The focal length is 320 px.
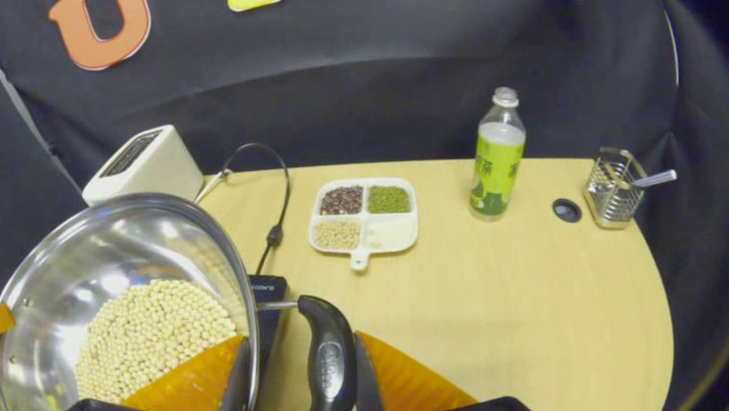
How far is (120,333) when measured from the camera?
16.6 centimetres

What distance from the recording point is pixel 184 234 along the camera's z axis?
0.624 ft

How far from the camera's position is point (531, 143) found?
26.19 inches

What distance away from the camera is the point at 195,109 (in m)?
0.618

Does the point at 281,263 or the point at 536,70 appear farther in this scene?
the point at 536,70

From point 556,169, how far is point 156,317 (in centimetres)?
67.0

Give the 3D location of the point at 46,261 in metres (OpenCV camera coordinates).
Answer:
(-0.263, 0.053, 0.157)

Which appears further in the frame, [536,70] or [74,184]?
[74,184]

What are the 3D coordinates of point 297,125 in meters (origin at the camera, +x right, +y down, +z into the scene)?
(-0.143, -0.203, 0.669)

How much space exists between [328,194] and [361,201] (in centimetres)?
5.9

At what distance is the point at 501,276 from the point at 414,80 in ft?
1.459

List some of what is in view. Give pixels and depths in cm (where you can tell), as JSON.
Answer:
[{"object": "wire holder", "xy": [614, 185]}, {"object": "black cable", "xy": [276, 236]}, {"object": "pot", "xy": [107, 258], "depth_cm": 19.1}, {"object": "bottle", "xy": [497, 155], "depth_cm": 37.5}]

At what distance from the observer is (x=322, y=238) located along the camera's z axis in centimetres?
44.8

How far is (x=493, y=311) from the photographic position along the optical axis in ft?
1.116

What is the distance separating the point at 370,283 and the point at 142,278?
0.904ft

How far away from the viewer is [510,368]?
27.7 cm

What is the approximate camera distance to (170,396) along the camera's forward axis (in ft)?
0.229

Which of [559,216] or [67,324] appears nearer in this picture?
[67,324]
